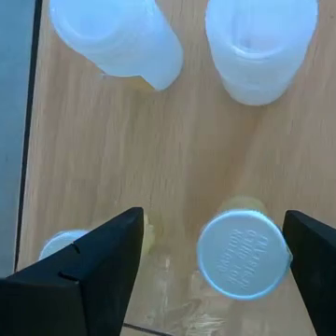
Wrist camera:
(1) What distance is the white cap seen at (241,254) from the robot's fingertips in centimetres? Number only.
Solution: 2.2
